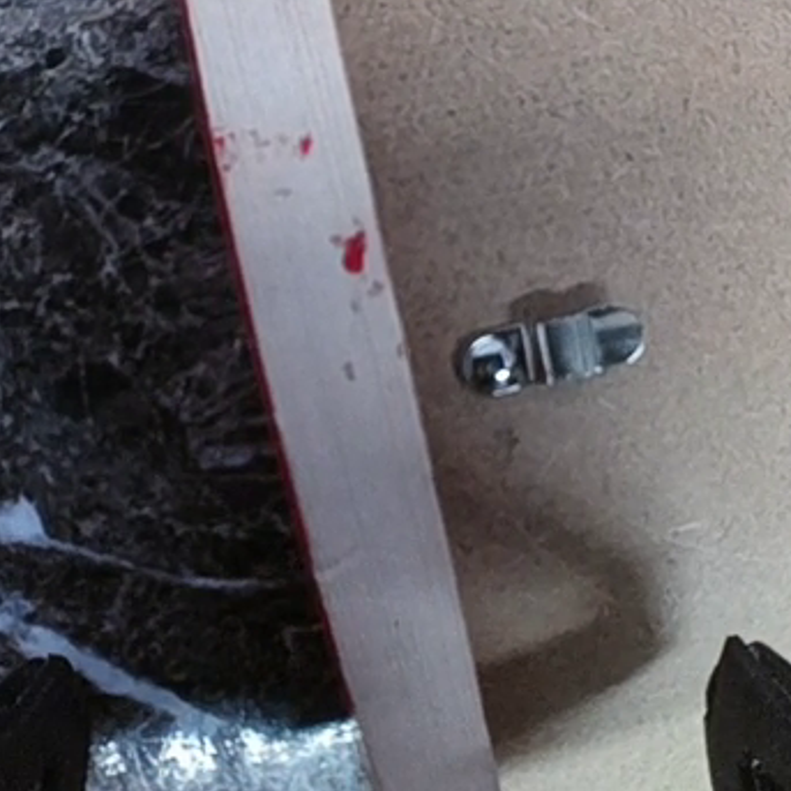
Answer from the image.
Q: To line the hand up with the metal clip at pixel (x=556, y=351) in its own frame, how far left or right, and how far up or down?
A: 19 millimeters to the right / 41 millimeters up
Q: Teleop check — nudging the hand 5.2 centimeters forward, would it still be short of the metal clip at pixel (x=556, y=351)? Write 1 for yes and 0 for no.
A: 0
